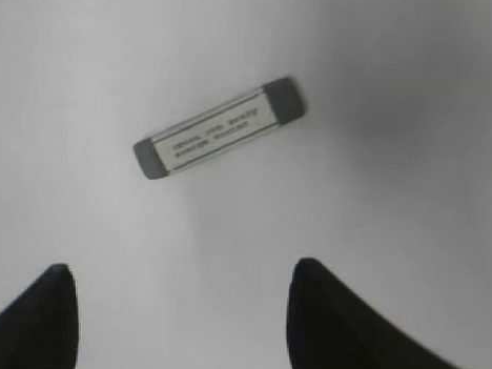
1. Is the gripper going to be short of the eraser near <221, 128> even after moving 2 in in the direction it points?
Yes.
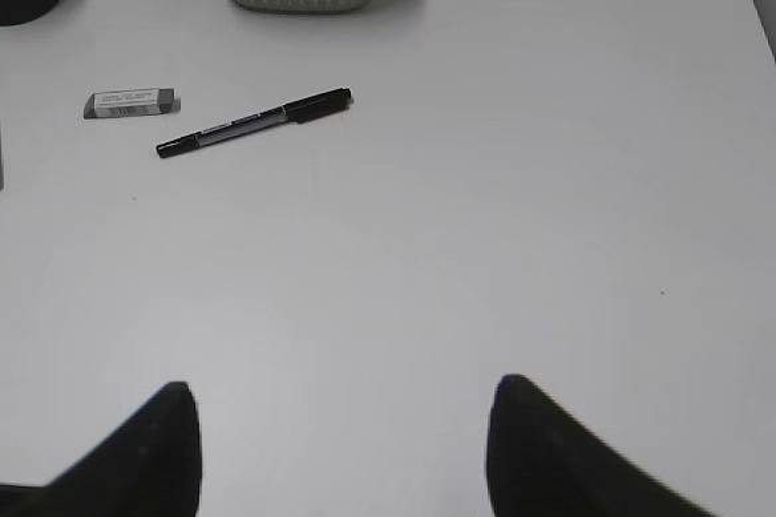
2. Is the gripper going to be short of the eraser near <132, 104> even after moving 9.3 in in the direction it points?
Yes.
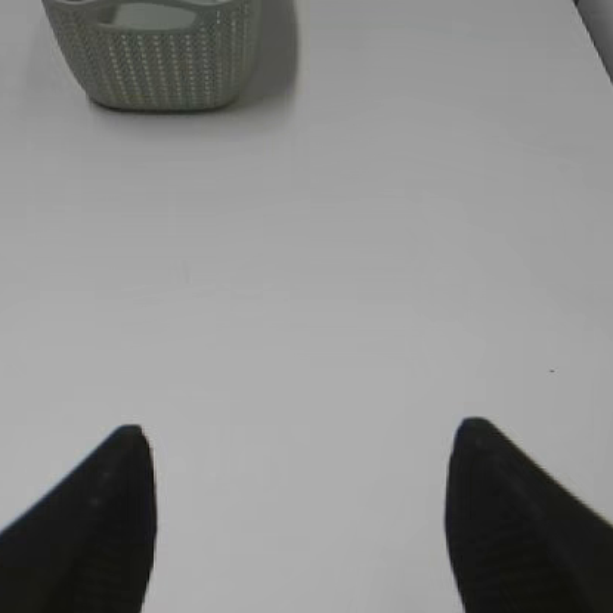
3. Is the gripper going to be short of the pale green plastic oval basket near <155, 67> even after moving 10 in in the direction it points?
Yes.
